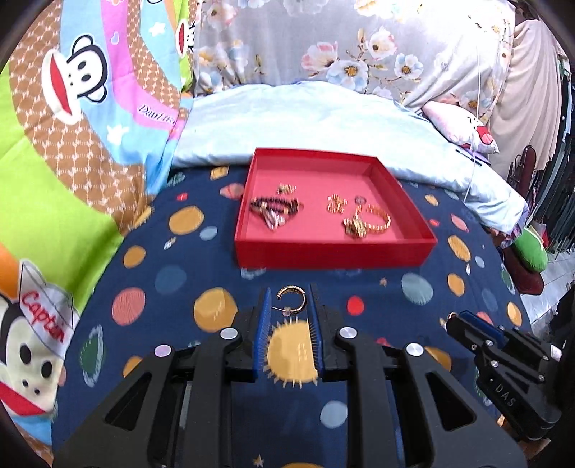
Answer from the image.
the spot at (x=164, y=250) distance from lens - 25.9 centimetres
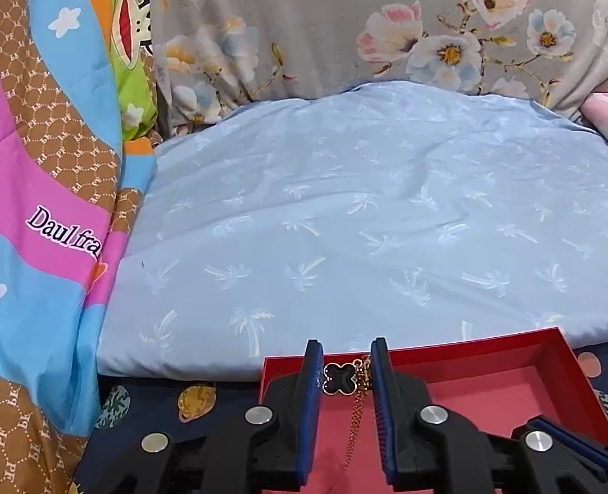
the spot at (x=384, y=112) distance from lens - 80.0 centimetres
